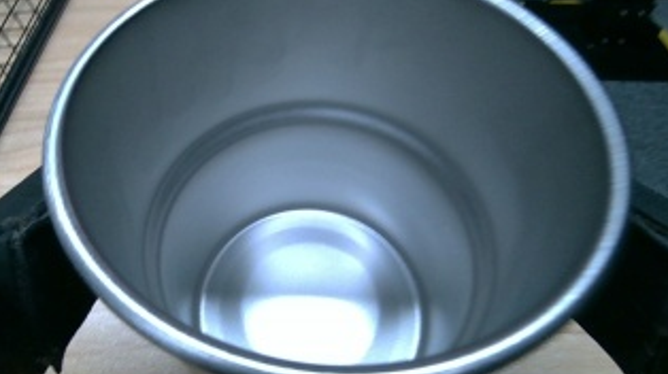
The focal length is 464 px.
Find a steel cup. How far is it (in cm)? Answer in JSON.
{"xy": [328, 181], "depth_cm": 11.6}
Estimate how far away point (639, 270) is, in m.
0.062
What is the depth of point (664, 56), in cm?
108.7
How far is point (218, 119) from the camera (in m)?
0.101
